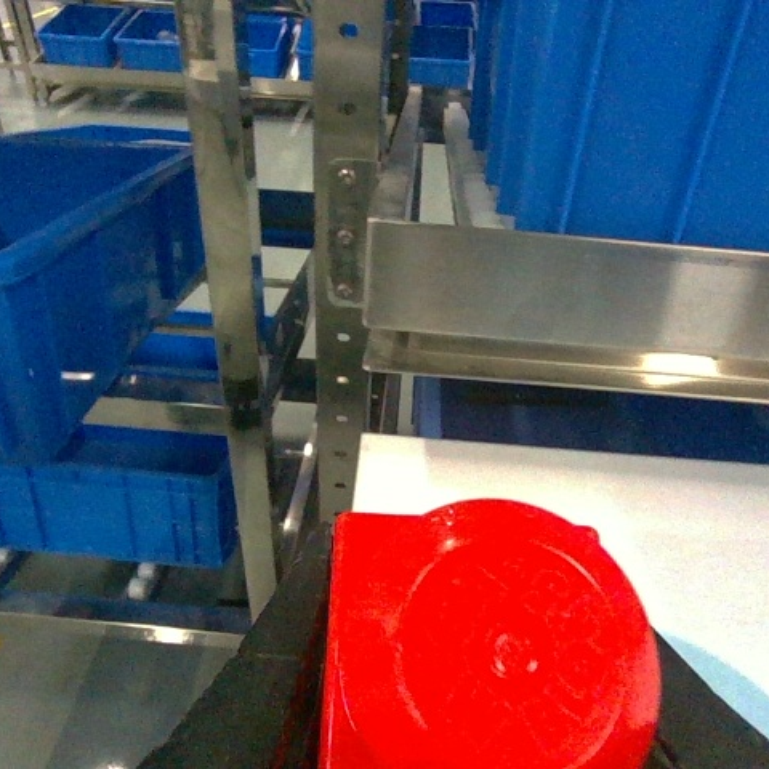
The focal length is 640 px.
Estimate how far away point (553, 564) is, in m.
0.064
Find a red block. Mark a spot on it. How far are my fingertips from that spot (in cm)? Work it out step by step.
Where the fingertips would meet: pixel (435, 543), depth ≈ 10.1 cm
Red block: pixel (487, 641), depth ≈ 6.4 cm
Forward = object depth − fingertip depth = 6.4 − 10.1 = -3.7 cm
Right of the fingertips ≈ 0.2 cm
Down from the fingertips ≈ 0.1 cm
Total distance = √(forward² + right² + down²) = √((-3.7)² + 0.2² + 0.1²) = 3.7 cm
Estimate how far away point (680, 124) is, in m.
0.326
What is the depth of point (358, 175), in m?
0.488
